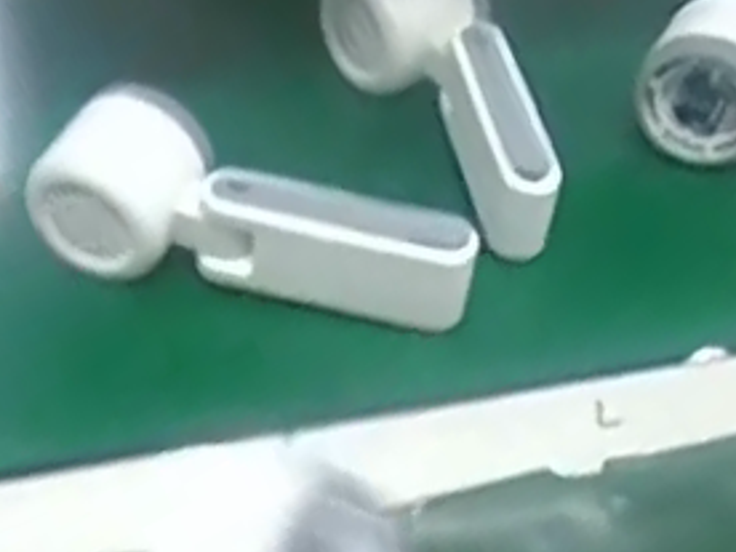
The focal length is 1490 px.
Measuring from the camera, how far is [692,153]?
2.094 feet

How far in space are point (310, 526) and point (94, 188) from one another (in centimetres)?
17.3

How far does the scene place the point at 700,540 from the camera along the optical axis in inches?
18.89

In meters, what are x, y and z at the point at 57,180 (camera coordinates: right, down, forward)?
(-0.113, -0.035, 0.537)

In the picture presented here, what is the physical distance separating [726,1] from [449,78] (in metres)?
0.12

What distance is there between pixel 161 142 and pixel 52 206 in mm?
47

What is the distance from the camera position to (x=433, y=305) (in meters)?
0.54

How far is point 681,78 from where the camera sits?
2.040ft

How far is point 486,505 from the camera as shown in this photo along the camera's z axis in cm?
48.8

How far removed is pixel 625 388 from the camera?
21.25 inches

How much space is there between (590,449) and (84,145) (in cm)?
21.1

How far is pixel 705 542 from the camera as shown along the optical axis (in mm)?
479

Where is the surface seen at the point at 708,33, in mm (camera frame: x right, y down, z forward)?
(140, -100, 633)

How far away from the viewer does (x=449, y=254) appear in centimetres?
52.8

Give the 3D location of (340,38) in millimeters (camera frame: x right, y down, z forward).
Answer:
(-12, -102, 648)

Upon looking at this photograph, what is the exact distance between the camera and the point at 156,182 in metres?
0.54
